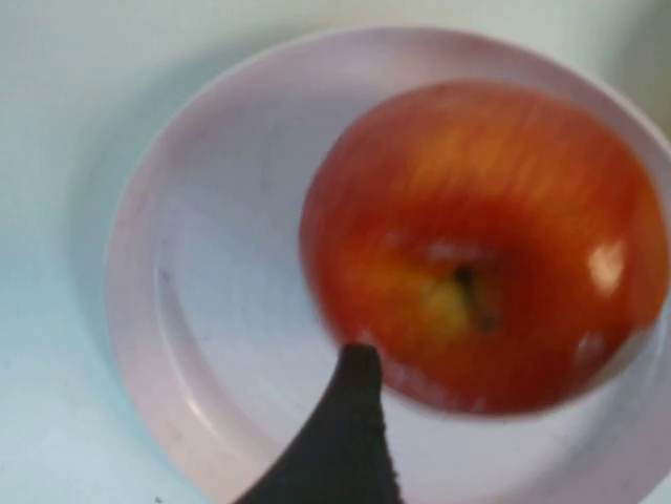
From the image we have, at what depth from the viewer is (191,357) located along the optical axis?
0.766ft

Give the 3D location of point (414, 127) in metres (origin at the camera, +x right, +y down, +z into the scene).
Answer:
(0.017, -0.028, 0.132)

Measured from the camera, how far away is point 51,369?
0.255m

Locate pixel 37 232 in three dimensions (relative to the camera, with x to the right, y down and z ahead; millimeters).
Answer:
(-108, -10, 235)

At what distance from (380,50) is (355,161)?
5.7 centimetres

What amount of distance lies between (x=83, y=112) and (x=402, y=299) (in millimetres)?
139

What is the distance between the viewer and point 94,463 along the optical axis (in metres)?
0.268

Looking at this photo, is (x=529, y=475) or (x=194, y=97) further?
(x=529, y=475)

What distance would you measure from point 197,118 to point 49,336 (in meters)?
0.115

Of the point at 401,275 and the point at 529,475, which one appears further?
the point at 529,475

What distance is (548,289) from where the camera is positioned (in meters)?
0.128

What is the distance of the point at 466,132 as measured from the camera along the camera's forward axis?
0.128 meters

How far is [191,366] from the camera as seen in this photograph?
0.234 meters

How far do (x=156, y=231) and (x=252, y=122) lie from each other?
5.1 cm

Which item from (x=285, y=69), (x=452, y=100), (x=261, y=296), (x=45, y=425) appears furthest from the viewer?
(x=45, y=425)

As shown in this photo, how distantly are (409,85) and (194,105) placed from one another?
0.210ft

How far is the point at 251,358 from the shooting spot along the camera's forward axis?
9.13 inches

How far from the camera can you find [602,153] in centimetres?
12.9

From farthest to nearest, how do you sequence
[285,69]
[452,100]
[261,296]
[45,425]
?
[45,425] → [261,296] → [285,69] → [452,100]

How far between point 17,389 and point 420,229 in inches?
8.15

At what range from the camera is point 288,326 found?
8.83 inches

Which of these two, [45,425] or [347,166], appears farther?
[45,425]

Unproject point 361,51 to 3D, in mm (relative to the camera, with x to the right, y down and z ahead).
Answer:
(8, -60, 182)
